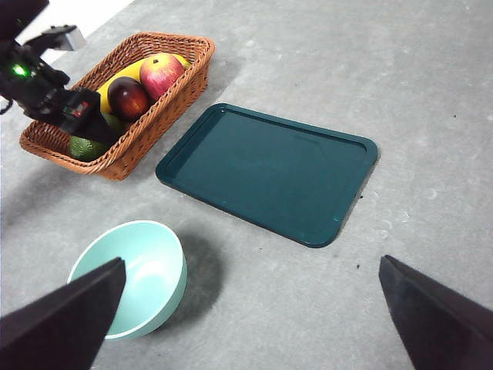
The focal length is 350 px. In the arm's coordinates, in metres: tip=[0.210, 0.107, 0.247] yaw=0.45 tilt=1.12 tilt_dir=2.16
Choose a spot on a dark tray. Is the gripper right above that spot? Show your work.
Dark tray: pixel (269, 170)
Going straight down, the gripper lands: below the picture
Offset right in the picture ≈ -0.033 m
Offset up in the picture ≈ 0.250 m
Picture right, in the arm's axes = (cos(yaw), sin(yaw)) = (cos(0.45), sin(0.45)) = (0.900, 0.435)
Picture up, in the arm's axes = (-sin(yaw), cos(yaw)) = (-0.435, 0.900)
Move = offset right · picture right + offset up · picture up = -0.033 · (0.900, 0.435) + 0.250 · (-0.435, 0.900) = (-0.138, 0.211) m
Goal = tip + move = (0.210, 0.107) + (-0.138, 0.211) = (0.072, 0.318) m
Length of the move = √((-0.138)² + 0.211²) = 0.252 m
Lined up (within 0.02 m)? 0.252 ≥ 0.02, so no
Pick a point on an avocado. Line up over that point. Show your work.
Avocado: pixel (87, 147)
Going straight down, the gripper lands: below the picture
Offset right in the picture ≈ -0.278 m
Offset up in the picture ≈ 0.296 m
Picture right, in the arm's axes = (cos(yaw), sin(yaw)) = (cos(0.45), sin(0.45)) = (0.900, 0.435)
Picture up, in the arm's axes = (-sin(yaw), cos(yaw)) = (-0.435, 0.900)
Move = offset right · picture right + offset up · picture up = -0.278 · (0.900, 0.435) + 0.296 · (-0.435, 0.900) = (-0.379, 0.145) m
Goal = tip + move = (0.210, 0.107) + (-0.379, 0.145) = (-0.169, 0.252) m
Length of the move = √((-0.379)² + 0.145²) = 0.406 m
Lined up before the move (within 0.02 m)? 0.406 ≥ 0.02, so no
